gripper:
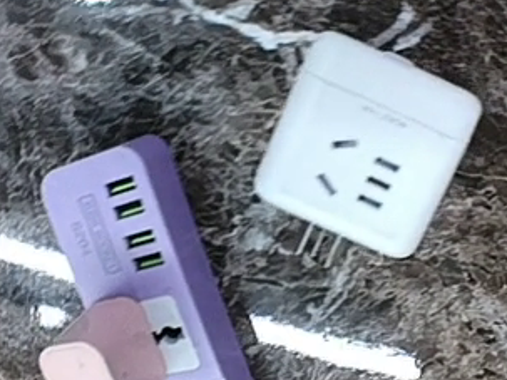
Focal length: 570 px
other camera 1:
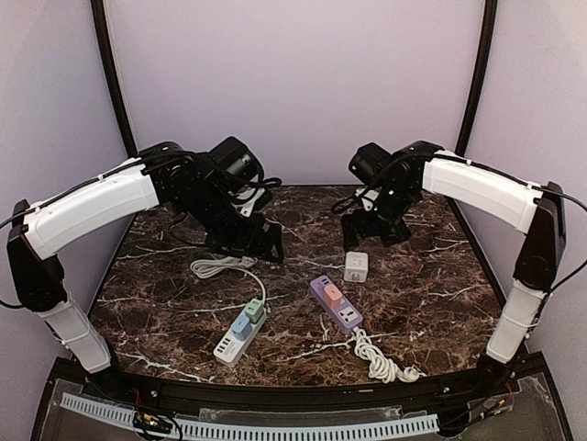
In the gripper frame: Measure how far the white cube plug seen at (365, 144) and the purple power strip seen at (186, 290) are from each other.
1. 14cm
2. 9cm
2. 9cm
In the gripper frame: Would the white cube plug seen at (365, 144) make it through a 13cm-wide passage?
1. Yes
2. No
1. Yes
